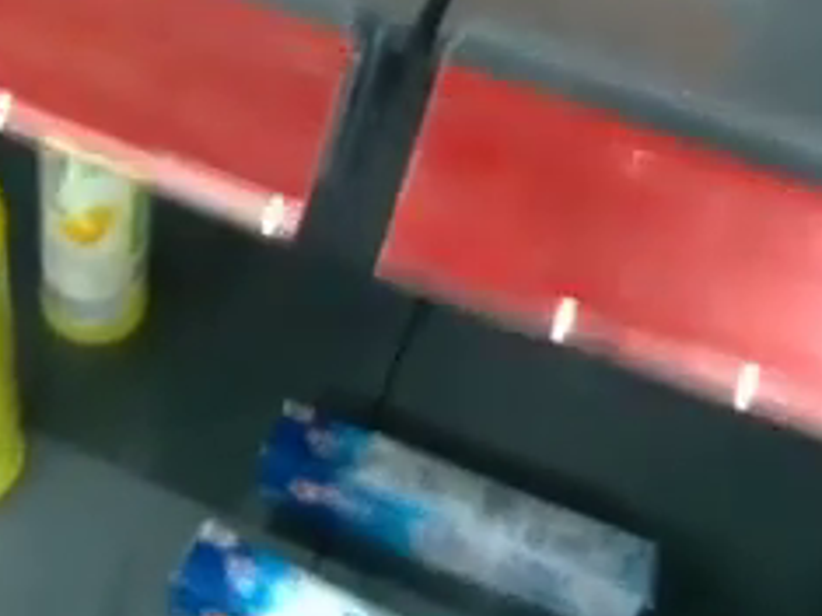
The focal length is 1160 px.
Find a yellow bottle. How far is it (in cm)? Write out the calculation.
Pixel: (96, 218)
Opposite edges: (40, 245), (148, 245)
Apparent size = 148 - 40 = 108 px
Physical size: about 5.6 cm
Distance = focal length * physical size / apparent size = 1160 * 5.6 / 108 = 60.1 cm
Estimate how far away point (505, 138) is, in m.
0.217
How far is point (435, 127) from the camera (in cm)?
21.9
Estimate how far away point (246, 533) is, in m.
0.585
